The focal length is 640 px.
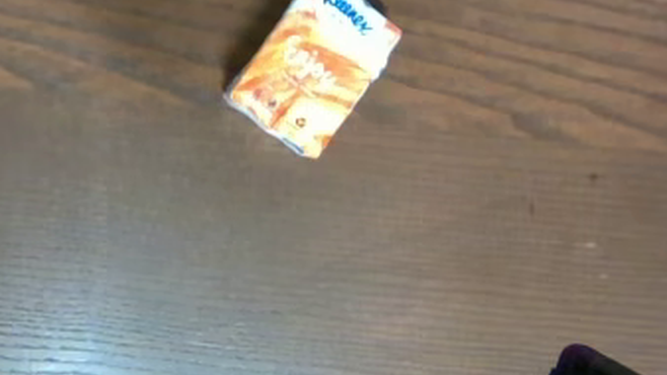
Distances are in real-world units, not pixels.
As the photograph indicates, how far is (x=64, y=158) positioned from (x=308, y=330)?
0.479 feet

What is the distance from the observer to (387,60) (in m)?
0.33

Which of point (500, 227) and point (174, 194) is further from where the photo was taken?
point (500, 227)

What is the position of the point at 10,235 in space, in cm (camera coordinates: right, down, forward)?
(-15.1, 2.3, 28.4)

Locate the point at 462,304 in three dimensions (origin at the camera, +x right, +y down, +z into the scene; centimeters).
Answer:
(6.5, 6.0, 34.6)

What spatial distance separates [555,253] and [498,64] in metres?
0.10

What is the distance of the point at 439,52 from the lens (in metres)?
0.34

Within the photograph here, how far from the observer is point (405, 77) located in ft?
1.10

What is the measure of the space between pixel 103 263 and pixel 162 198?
0.04 m

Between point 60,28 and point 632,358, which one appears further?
point 632,358

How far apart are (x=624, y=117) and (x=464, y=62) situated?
0.10m

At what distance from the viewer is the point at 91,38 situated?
0.29 meters

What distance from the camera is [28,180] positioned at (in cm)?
28.5

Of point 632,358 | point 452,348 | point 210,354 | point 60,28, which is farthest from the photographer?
point 632,358

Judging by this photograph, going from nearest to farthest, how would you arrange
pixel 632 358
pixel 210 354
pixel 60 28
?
pixel 60 28 → pixel 210 354 → pixel 632 358

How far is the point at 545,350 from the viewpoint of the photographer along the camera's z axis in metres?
0.36

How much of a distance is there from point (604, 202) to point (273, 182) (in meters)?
0.18

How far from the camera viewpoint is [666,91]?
1.230 feet

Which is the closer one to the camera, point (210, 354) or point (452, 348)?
point (210, 354)

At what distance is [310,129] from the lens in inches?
11.50

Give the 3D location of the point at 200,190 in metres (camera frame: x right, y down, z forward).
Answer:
(-0.065, 0.001, 0.307)

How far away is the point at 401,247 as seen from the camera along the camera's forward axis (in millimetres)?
336

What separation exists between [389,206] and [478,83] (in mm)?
80
